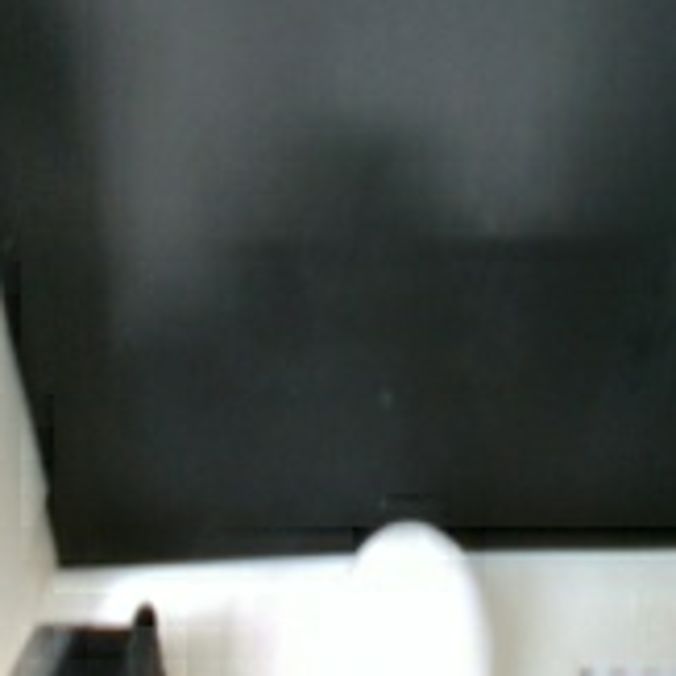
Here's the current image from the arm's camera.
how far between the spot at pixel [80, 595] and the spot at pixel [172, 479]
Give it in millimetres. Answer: about 16 mm
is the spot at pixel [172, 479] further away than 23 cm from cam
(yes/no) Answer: no
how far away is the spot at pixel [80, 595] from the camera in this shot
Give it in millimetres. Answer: about 104 mm
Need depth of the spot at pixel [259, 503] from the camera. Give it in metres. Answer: about 0.106 m
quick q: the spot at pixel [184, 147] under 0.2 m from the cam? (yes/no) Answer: yes
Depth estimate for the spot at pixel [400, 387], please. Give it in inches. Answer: about 3.9 in
